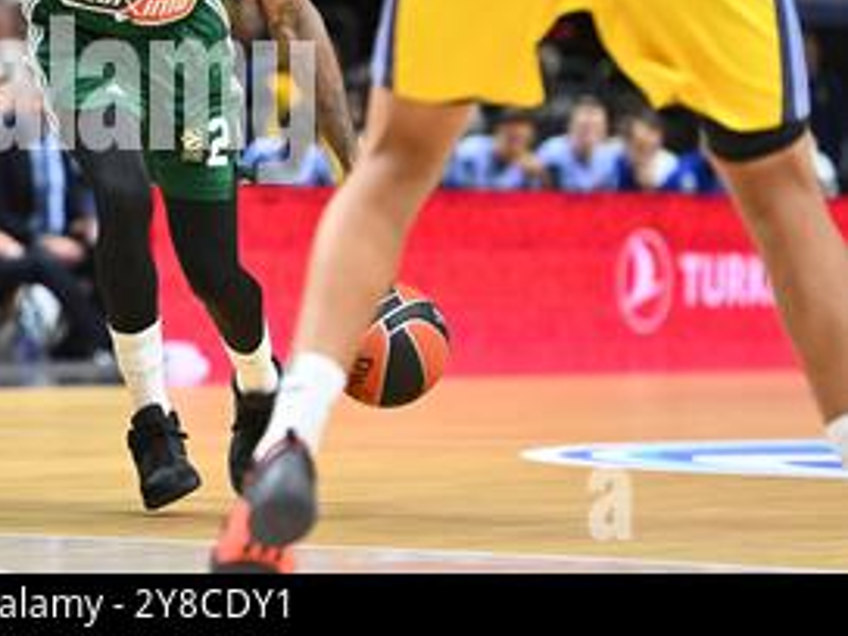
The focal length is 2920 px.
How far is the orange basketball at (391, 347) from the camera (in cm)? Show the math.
Edge pixels: (422, 293), (374, 408)
Physical size ≈ 34.2 cm
Size in the image = √((422 − 374)² + (408 − 293)²) = 125 px
Distance = focal length × physical size ÷ size in the image = 2920 × 34.2 ÷ 125 = 798.9 cm
